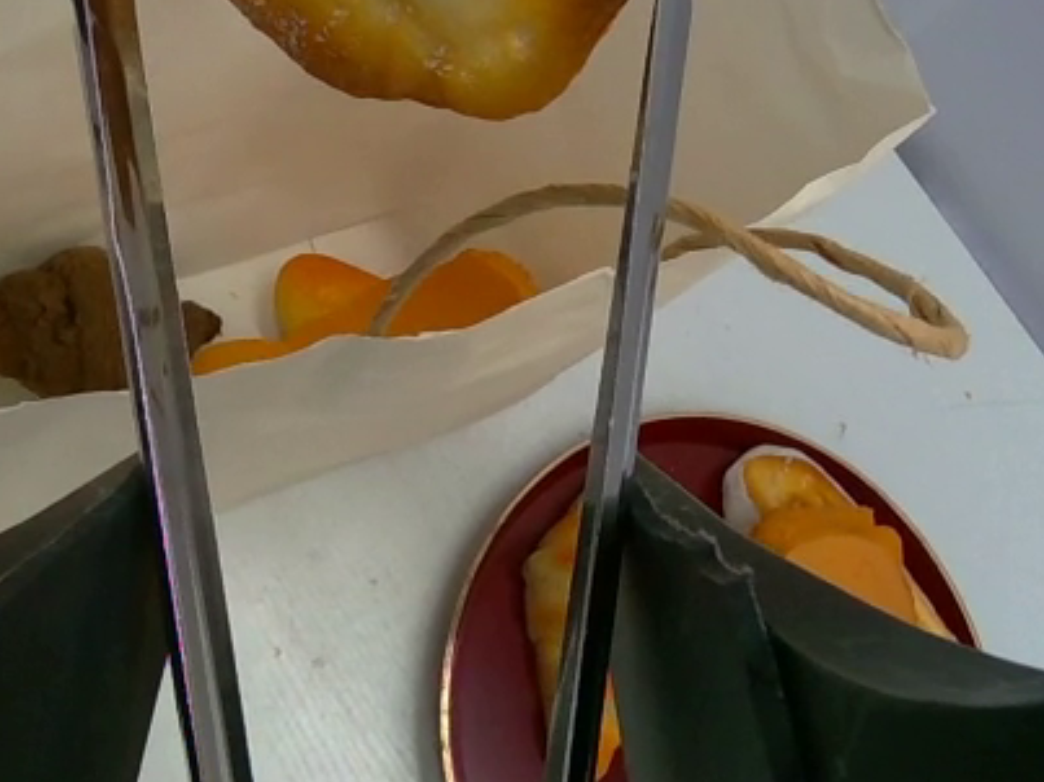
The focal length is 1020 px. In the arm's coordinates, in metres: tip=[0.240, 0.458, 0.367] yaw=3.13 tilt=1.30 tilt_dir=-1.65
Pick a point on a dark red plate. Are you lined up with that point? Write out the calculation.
Dark red plate: pixel (493, 736)
Spot straight below the gripper: (221, 678)
Gap right in the image: about 0.125 m
Gap up in the image: about -0.022 m
Image right, in the arm's axes = (cos(yaw), sin(yaw)) = (cos(3.13), sin(3.13)) = (-1.000, 0.012)
Image up, in the arm's axes = (-sin(yaw), cos(yaw)) = (-0.012, -1.000)
Move = gap right * image right + gap up * image up = 0.125 * (-1.000, 0.012) + (-0.022) * (-0.012, -1.000) = (-0.125, 0.024) m
New position = tip + move = (0.240, 0.458) + (-0.125, 0.024) = (0.115, 0.482) m
Length of the move = sqrt((-0.125)^2 + 0.024^2) = 0.127 m
Lined up (within 0.02 m)? 0.127 >= 0.02, so no
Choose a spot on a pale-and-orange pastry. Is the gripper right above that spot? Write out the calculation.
Pale-and-orange pastry: pixel (550, 563)
Spot straight below the gripper: (221, 678)
Gap right in the image: about 0.144 m
Gap up in the image: about 0.054 m
Image right, in the arm's axes = (cos(yaw), sin(yaw)) = (cos(3.13), sin(3.13)) = (-1.000, 0.012)
Image up, in the arm's axes = (-sin(yaw), cos(yaw)) = (-0.012, -1.000)
Move = gap right * image right + gap up * image up = 0.144 * (-1.000, 0.012) + 0.054 * (-0.012, -1.000) = (-0.145, -0.052) m
New position = tip + move = (0.240, 0.458) + (-0.145, -0.052) = (0.095, 0.406) m
Length of the move = sqrt((-0.145)^2 + (-0.052)^2) = 0.154 m
Lined up (within 0.02 m)? 0.154 >= 0.02, so no
